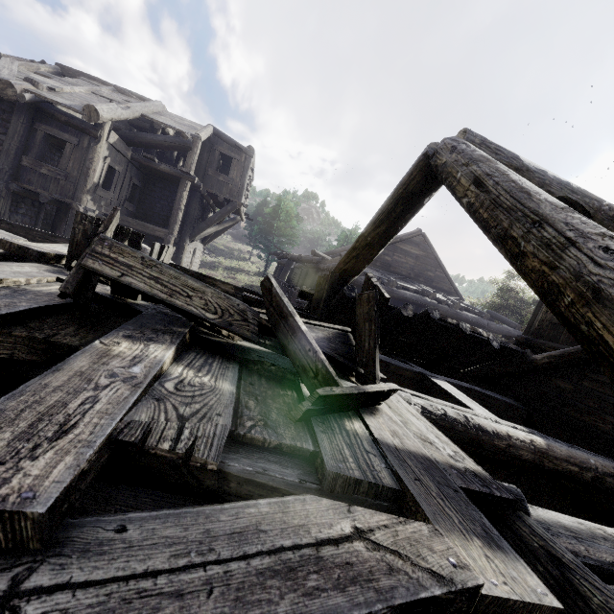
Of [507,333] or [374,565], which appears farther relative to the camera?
[507,333]

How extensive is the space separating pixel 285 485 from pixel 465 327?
6.03 metres

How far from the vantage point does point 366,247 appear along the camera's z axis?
505cm

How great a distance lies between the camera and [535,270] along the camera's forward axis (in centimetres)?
164

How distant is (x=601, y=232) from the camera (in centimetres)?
150

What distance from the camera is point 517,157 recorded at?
3.62 metres

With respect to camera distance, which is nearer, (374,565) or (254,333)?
(374,565)

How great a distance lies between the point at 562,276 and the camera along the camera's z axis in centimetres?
146

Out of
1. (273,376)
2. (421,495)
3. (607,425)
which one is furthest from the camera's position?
(607,425)

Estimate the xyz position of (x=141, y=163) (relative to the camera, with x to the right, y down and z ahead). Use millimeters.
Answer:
(-7159, -6205, 13281)

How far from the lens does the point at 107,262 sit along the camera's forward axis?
1.73 meters

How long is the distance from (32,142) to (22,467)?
1426 centimetres

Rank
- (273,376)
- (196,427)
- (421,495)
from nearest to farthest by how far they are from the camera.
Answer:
(196,427) → (421,495) → (273,376)

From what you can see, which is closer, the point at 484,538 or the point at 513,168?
the point at 484,538

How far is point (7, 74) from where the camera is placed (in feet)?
33.3

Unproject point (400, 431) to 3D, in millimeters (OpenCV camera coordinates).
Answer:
(615, 816, 2018)

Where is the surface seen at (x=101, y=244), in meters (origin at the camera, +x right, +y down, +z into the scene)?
(-1.16, -0.35, 1.72)

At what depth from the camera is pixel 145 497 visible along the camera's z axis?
3.60 feet

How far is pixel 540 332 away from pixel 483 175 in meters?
9.24

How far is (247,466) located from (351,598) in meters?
0.61

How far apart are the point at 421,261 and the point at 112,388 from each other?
1927 cm

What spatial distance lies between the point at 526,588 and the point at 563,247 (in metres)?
1.45

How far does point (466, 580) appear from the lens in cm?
84
